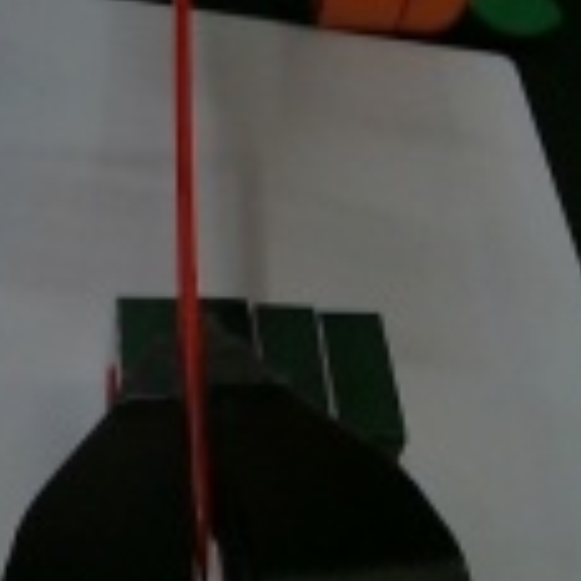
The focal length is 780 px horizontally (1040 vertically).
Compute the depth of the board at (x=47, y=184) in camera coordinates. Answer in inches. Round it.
12 in
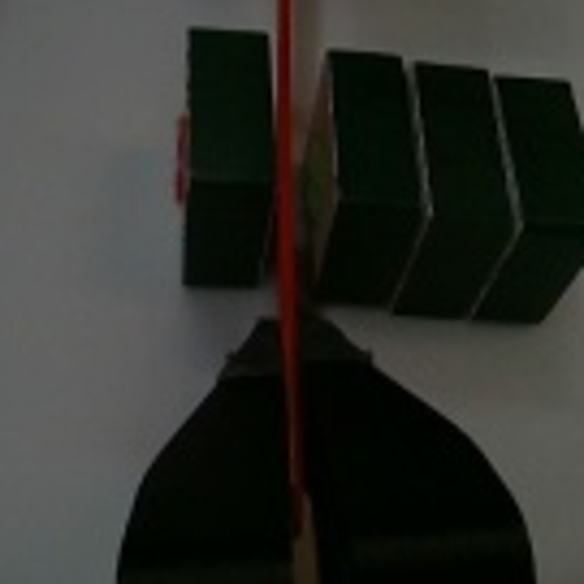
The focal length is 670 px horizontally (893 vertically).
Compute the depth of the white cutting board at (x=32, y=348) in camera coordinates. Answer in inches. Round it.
6 in
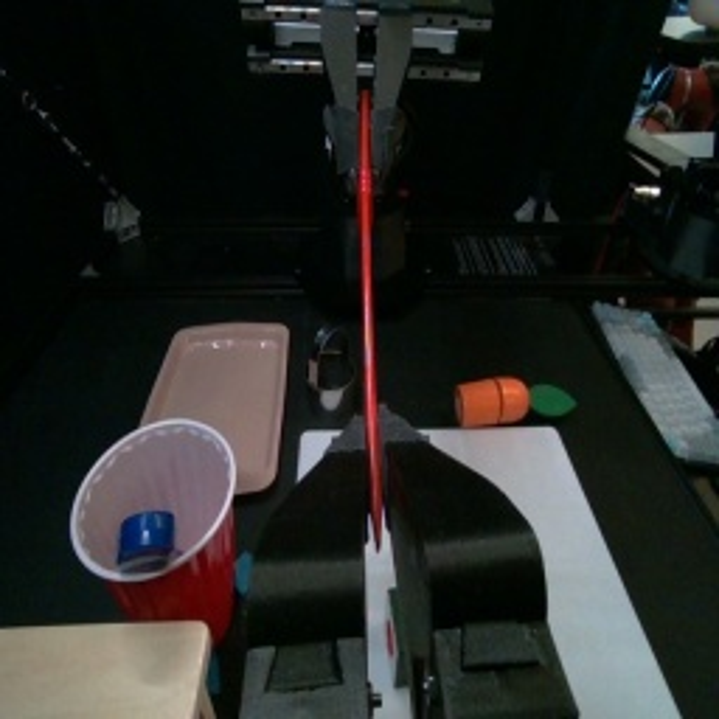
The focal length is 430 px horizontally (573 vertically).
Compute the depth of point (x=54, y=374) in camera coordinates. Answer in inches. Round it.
20 in
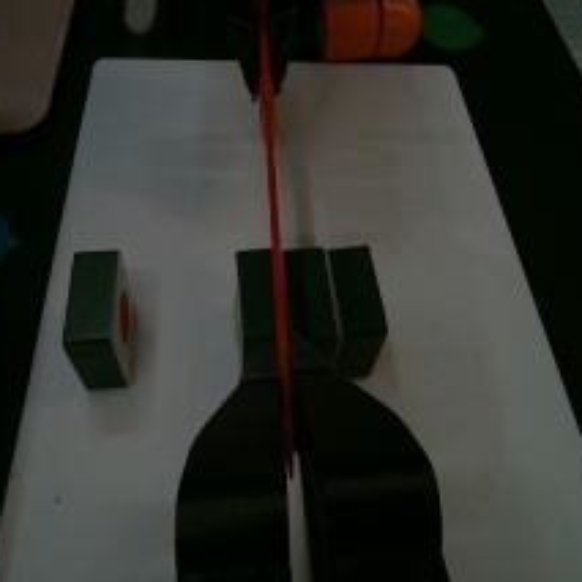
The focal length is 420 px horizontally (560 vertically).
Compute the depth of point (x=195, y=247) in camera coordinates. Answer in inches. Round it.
9 in
